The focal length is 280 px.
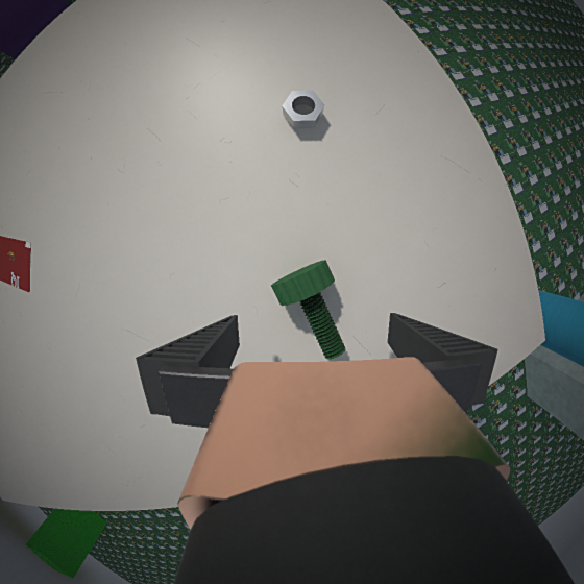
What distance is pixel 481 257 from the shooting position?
0.187 meters

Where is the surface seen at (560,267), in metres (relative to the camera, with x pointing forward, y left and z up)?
(1.081, -1.605, 0.146)

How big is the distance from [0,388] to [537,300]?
697 mm

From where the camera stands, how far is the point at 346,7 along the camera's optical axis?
150mm

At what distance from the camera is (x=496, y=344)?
0.655 ft

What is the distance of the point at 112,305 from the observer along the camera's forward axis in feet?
0.656

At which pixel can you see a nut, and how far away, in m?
(306, 100), 0.165 m

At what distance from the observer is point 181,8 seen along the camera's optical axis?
0.150m

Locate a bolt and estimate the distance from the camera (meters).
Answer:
(312, 305), 0.169 meters

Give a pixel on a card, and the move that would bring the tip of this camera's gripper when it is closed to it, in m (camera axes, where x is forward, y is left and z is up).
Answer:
(15,262), offset (0.047, 0.322, 0.054)

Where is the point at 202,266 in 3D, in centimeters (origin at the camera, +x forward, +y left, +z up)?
(19.3, 6.5, 1.9)

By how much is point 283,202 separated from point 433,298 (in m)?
0.134

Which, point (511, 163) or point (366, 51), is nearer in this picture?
point (366, 51)

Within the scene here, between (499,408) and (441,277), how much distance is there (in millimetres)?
1703

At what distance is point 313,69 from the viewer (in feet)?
0.542

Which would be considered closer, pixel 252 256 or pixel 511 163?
pixel 252 256

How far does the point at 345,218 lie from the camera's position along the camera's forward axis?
0.186m

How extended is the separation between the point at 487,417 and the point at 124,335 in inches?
72.03

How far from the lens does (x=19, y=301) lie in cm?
20.3

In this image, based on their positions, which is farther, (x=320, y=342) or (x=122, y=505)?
(x=122, y=505)
